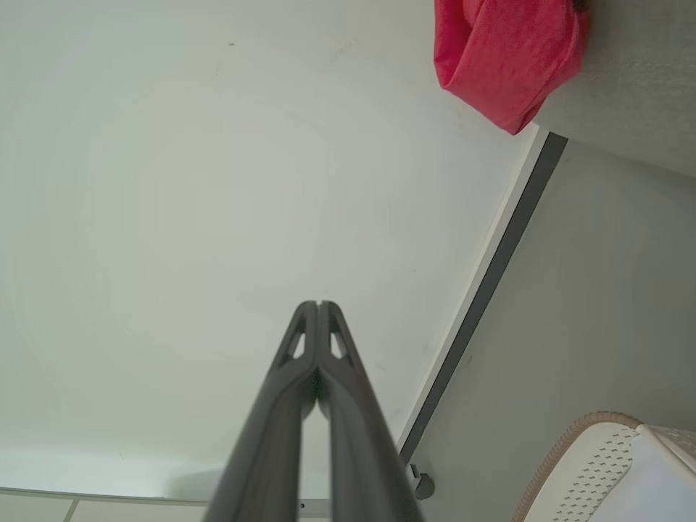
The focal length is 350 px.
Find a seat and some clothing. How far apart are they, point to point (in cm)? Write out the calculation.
Seat: pixel (670, 88), depth ≈ 17.1 cm
Clothing: pixel (496, 57), depth ≈ 18.9 cm
Gap in the image plane ≈ 8.6 cm
Depth gap = 18.9 − 17.1 = 1.8 cm
Straight-line distance = √(gap in the image plane² + depth gap²) = √(8.6² + 1.8²) = 8.8 cm
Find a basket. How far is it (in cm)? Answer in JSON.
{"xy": [583, 425], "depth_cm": 38.3}
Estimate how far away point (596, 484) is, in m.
0.430
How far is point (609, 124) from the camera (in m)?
0.237
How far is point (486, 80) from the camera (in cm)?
20.0
